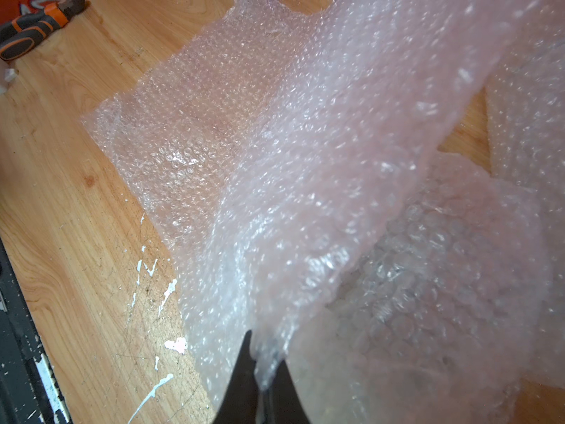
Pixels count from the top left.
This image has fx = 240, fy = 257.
In this photo, of point x=3, y=186 and point x=61, y=333, the more distant one is point x=3, y=186.
The distance of point x=260, y=89 from point x=61, y=333 is about 317 mm.
Of the two, point x=102, y=294 and point x=260, y=89, the one nearest the camera is point x=102, y=294.
Point x=84, y=58 is at a depth of 326 mm.
The depth of point x=277, y=44 is 299 mm.
In camera coordinates, point x=112, y=305 has a depth of 221 mm.
